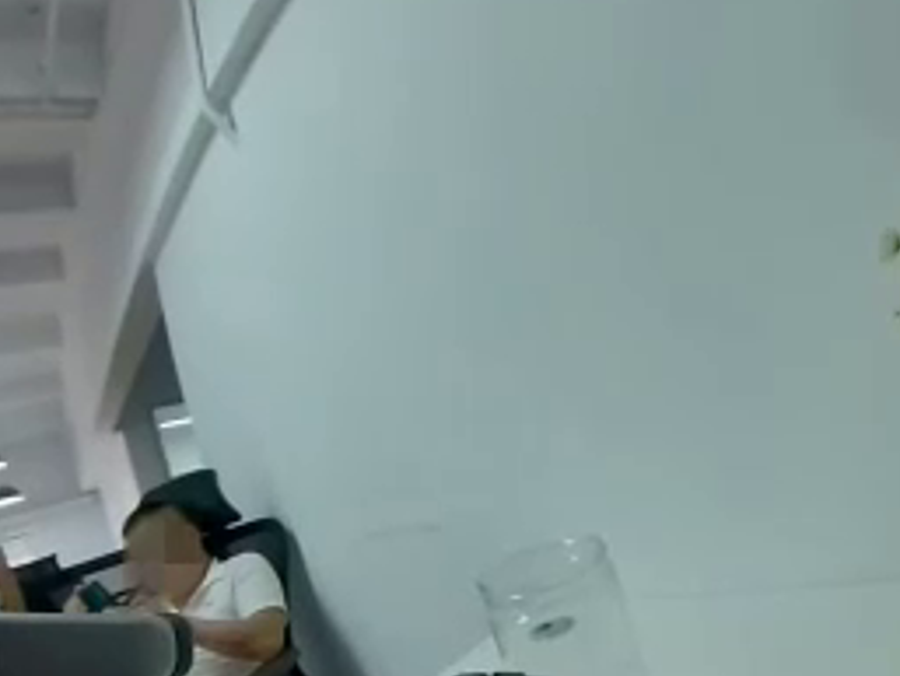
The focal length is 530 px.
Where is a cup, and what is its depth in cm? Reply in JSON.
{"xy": [555, 593], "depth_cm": 24.4}
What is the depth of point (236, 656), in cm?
104.5
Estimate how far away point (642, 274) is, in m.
0.603
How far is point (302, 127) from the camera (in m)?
1.045
